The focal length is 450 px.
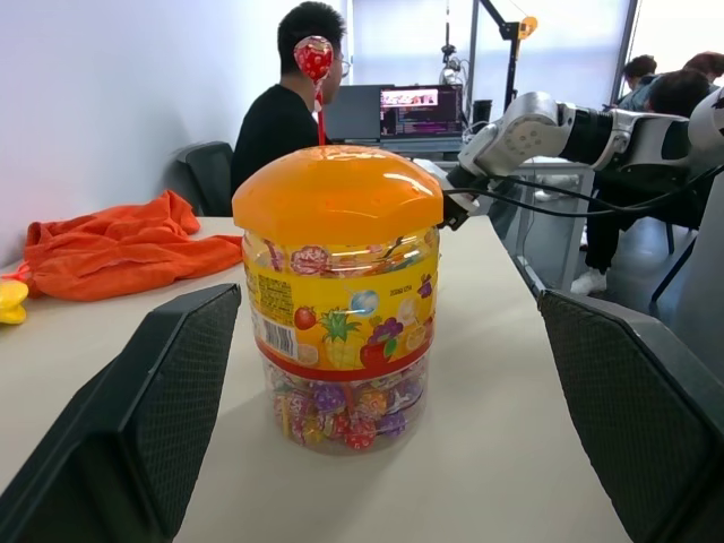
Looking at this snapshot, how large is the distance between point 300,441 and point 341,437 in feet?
0.10

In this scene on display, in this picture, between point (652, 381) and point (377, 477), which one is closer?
point (652, 381)

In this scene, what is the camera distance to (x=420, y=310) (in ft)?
0.95

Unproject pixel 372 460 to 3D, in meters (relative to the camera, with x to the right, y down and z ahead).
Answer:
(0.008, 0.129, 0.305)

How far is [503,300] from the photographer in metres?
0.50

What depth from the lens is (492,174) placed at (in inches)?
18.97

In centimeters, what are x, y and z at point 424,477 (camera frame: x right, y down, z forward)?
(4.2, 13.5, 29.1)

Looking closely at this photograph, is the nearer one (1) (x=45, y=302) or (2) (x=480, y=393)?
(2) (x=480, y=393)

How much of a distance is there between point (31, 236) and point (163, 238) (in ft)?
0.70

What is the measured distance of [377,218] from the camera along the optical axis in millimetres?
248

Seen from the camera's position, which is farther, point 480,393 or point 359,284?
point 480,393

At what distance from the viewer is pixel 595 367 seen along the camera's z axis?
0.08 metres

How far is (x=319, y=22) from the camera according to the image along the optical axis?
103.2cm

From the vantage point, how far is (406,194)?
0.855 feet

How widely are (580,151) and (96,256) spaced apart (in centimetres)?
61.9

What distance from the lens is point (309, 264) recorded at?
0.839ft

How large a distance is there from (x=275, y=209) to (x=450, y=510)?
0.21m

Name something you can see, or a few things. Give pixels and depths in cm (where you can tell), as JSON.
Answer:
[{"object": "person", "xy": [289, 108]}, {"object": "jar", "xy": [341, 307], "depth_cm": 26.4}]
